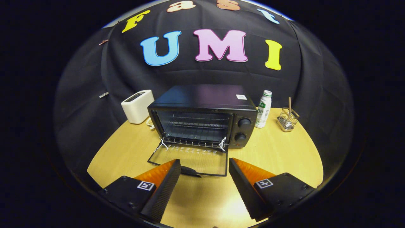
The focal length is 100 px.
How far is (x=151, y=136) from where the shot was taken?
0.448m

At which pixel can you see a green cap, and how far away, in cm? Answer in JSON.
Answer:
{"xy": [267, 92], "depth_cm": 37.7}

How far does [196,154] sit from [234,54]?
0.698 m

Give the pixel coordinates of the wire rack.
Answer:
(196,128)

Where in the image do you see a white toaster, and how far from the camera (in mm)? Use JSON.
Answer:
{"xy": [137, 105], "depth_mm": 501}

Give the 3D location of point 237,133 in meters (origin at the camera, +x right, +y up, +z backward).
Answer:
(0.100, -0.056, -0.312)

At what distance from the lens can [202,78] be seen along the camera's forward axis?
2.200 feet

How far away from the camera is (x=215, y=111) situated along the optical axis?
0.266m

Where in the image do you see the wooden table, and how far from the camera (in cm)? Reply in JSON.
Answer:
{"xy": [279, 155], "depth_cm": 29.6}

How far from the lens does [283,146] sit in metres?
0.322

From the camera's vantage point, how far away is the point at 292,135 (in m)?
0.358

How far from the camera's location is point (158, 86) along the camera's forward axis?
70.8cm

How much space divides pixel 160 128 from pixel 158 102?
0.113 meters

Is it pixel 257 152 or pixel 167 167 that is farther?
pixel 257 152

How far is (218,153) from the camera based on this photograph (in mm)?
350

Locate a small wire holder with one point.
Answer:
(287, 118)

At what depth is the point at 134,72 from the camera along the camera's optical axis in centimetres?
59.1

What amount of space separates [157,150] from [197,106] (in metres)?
0.268

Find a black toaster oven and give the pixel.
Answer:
(202, 114)

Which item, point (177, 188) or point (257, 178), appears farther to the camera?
point (177, 188)

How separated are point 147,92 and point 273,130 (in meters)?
0.746

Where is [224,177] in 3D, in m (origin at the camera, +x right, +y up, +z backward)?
(0.060, -0.212, -0.269)

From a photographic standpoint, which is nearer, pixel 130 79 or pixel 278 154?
pixel 278 154
